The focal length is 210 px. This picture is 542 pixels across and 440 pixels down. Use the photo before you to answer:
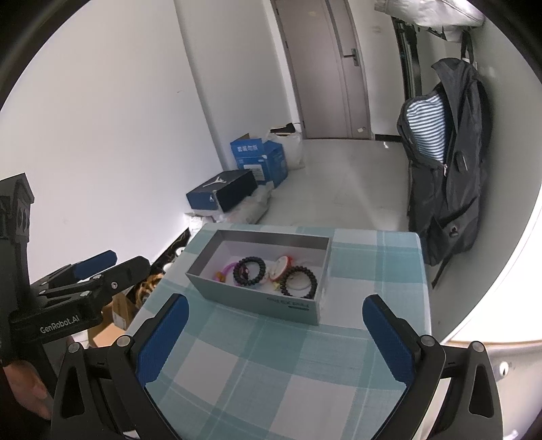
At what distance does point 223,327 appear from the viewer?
0.852 feet

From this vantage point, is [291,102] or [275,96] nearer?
[275,96]

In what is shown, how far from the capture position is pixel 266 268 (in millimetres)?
312

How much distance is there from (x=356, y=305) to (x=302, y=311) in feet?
0.253

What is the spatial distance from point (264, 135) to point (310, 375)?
1886mm

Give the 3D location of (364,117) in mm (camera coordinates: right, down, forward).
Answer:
(956, -1281, 1890)

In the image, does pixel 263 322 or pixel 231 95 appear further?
pixel 231 95

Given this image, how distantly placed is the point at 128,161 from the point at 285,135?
1.089 meters

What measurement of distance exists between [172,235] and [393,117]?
2296mm

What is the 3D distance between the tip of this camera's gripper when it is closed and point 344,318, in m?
0.149

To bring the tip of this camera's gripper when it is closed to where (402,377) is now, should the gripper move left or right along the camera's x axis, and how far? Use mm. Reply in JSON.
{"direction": "right", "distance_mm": 48}

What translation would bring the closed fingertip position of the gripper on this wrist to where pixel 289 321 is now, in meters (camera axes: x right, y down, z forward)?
(0.014, 0.074, 0.119)

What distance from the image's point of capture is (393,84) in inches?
57.29

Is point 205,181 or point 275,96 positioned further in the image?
point 275,96

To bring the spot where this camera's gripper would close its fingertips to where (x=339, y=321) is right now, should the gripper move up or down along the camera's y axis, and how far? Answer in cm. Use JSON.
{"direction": "down", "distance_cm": 6.9}

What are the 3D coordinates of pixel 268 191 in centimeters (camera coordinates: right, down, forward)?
(-5.4, -27.3, 129.0)

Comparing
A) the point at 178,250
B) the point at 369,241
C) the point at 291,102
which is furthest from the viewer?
the point at 291,102

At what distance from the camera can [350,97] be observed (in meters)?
1.801

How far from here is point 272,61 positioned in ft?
5.358

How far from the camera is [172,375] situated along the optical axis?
207 millimetres

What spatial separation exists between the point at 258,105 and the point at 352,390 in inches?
76.81

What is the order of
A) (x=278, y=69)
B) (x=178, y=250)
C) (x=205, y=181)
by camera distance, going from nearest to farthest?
(x=178, y=250) < (x=205, y=181) < (x=278, y=69)

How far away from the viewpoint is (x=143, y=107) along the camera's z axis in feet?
2.436

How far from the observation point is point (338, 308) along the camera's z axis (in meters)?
0.247

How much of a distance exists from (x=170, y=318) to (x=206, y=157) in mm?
1298

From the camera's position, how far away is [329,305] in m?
0.253

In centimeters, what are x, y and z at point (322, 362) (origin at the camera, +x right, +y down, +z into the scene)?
(5.1, 14.3, 19.8)
